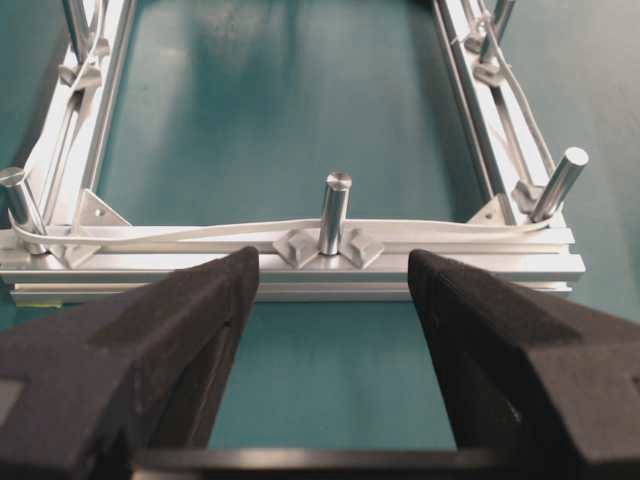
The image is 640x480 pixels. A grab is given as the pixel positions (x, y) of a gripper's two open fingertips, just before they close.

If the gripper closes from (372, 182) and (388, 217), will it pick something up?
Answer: No

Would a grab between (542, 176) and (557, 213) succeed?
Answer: Yes

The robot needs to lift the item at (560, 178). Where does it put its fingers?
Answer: [[444, 212], [461, 251]]

